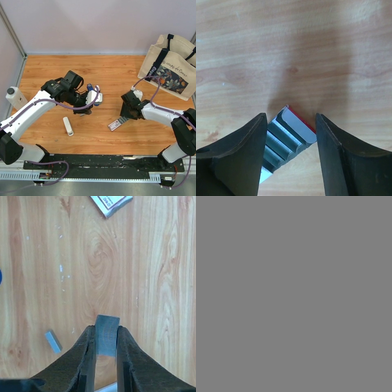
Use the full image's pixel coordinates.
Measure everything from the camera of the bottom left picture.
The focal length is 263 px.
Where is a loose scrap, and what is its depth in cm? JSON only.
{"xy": [53, 341], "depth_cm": 32.2}
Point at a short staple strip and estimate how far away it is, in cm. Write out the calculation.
Pixel: (106, 334)
Endpoints: (103, 355), (108, 316)
Size in the image = √((108 - 103)² + (355 - 316)²) = 39 px
Real size ≈ 2.2 cm
Depth = focal length × real size / size in the image = 263 × 2.2 / 39 = 14.8 cm
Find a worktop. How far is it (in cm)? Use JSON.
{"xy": [162, 275], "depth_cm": 32.3}
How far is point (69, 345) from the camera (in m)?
0.335
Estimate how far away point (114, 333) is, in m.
0.142
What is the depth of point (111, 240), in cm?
31.7
